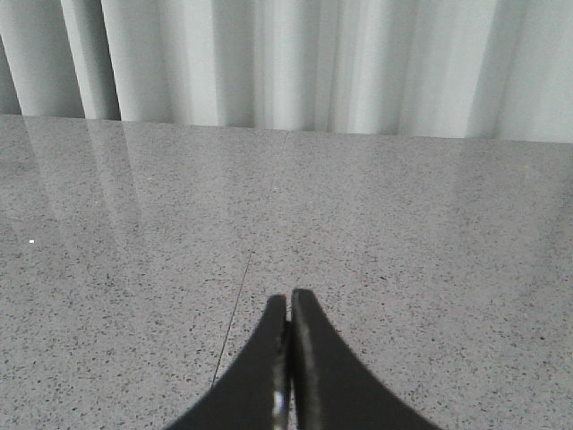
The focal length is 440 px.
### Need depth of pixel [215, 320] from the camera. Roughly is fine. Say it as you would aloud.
Thirty-five centimetres

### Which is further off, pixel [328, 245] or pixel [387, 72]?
Pixel [387, 72]

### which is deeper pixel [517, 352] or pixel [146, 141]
Pixel [146, 141]

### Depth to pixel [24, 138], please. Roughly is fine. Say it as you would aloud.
Sixty-six centimetres

